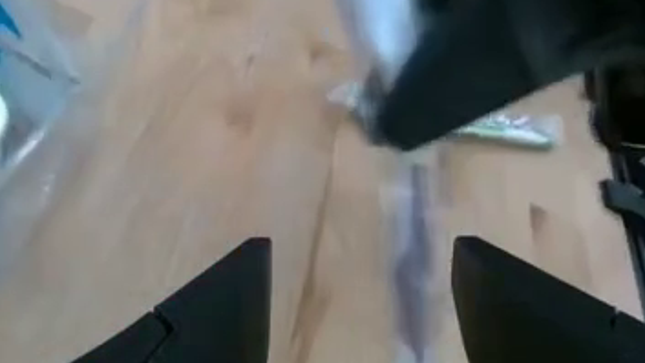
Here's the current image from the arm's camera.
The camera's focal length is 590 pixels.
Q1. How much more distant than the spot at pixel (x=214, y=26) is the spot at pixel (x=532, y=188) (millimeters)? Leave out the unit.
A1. 70

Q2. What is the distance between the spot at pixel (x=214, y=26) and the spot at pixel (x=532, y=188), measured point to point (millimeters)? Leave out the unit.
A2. 231

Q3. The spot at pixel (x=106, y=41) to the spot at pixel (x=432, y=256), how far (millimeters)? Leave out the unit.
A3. 199

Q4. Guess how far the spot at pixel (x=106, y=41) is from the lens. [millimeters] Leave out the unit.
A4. 285

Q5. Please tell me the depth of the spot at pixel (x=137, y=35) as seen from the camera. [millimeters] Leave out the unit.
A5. 296

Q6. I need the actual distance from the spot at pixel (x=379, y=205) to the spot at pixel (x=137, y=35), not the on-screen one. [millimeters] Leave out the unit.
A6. 153

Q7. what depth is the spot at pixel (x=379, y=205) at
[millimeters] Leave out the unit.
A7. 318

